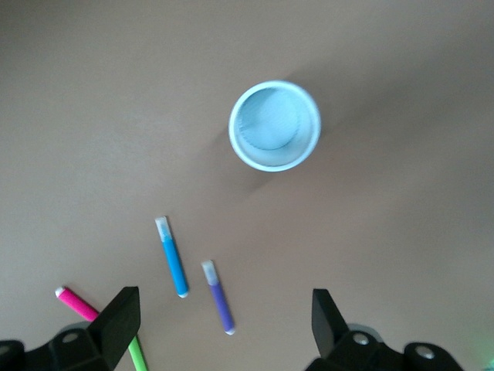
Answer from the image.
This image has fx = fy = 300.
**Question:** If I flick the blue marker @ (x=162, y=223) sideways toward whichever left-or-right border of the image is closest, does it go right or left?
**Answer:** left

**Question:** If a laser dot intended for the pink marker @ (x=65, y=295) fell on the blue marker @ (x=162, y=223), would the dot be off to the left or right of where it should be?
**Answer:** right

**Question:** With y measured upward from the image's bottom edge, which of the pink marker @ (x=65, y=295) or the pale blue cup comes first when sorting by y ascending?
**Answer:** the pink marker

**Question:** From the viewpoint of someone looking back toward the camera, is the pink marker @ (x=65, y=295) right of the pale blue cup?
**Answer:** yes

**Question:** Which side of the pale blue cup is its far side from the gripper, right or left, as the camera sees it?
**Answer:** right

